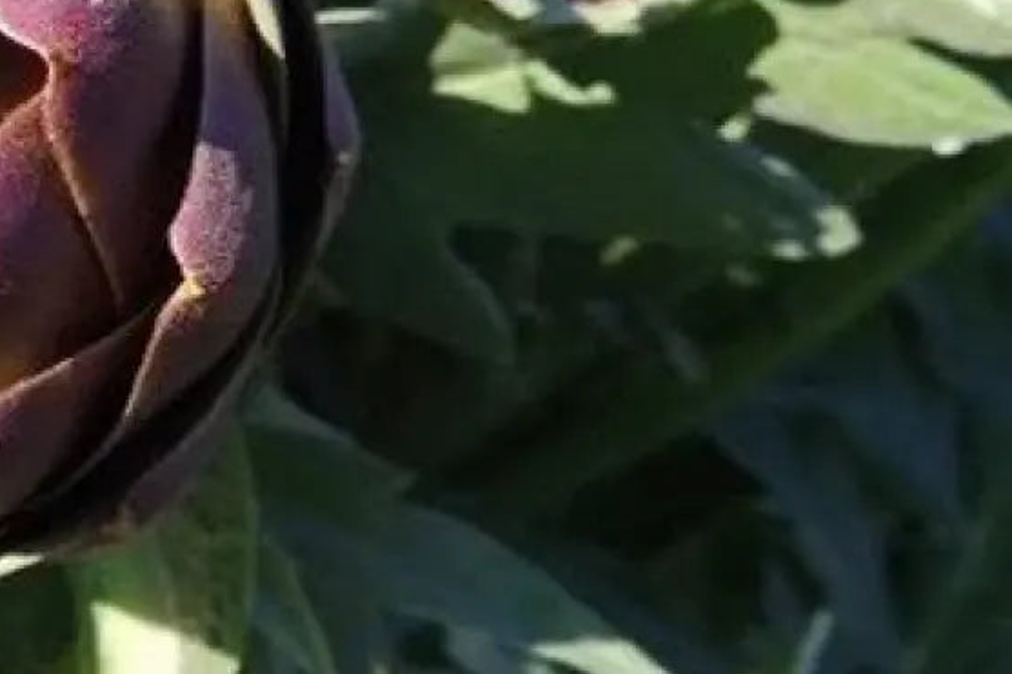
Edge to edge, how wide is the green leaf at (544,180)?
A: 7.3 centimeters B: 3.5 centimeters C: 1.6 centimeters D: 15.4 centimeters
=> B: 3.5 centimeters
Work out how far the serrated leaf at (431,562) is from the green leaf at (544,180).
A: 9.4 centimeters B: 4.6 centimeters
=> B: 4.6 centimeters
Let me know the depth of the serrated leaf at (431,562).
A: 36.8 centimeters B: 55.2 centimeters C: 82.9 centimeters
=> B: 55.2 centimeters
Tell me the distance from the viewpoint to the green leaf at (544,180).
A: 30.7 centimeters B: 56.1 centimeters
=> B: 56.1 centimeters
